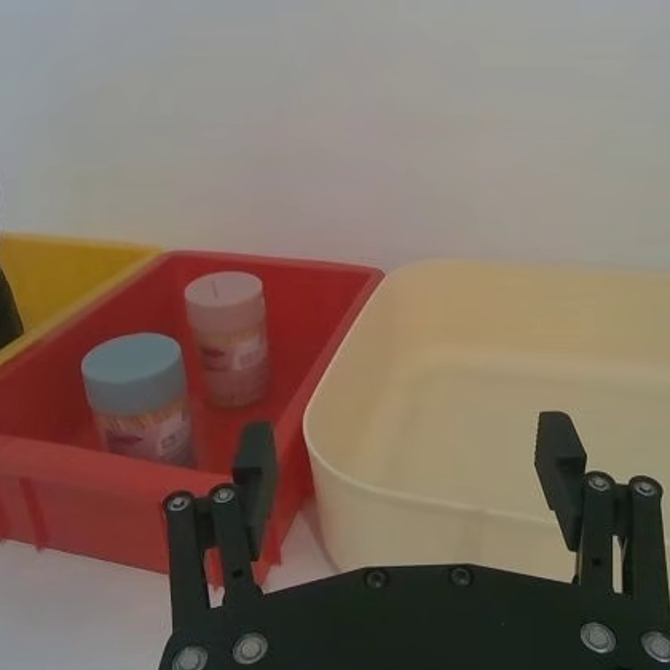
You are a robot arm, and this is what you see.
If you measured the pink-lid jar located at <225, 305> with a tape, what would you get along its longest side? In inches, please. Leave out the unit.
=> 3.5
how wide the pink-lid jar located at <225, 305> is? In inches, please. Leave out the unit.
=> 1.6
Tell me the distance between the camera and the pink-lid jar located at <225, 305>. In inches, please. Leave out the unit.
=> 15.1
